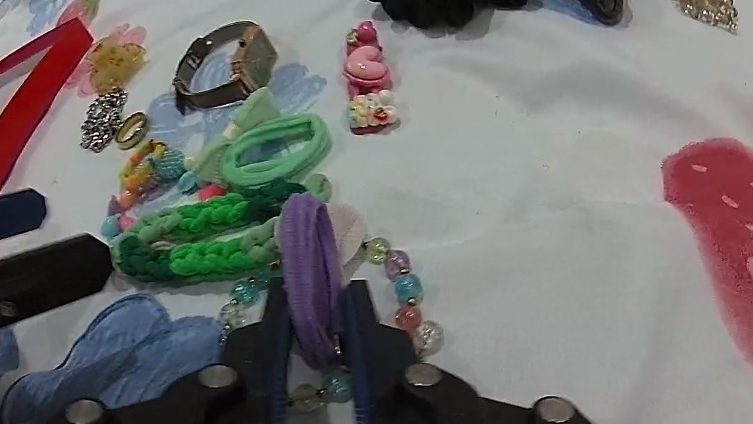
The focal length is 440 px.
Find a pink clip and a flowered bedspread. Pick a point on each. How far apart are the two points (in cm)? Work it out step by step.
Pink clip: pixel (366, 73), depth ≈ 18.5 cm
Flowered bedspread: pixel (631, 215), depth ≈ 11.0 cm
Offset in the image plane ≈ 9.5 cm
Depth offset = 18.5 - 11.0 = 7.5 cm
Straight-line distance = √(offset in the image plane² + depth offset²) = √(9.5² + 7.5²) = 12.1 cm
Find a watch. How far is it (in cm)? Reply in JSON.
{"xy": [251, 69], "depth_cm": 20.9}
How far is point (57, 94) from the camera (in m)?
0.305
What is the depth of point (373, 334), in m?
0.095
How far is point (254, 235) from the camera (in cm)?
14.2
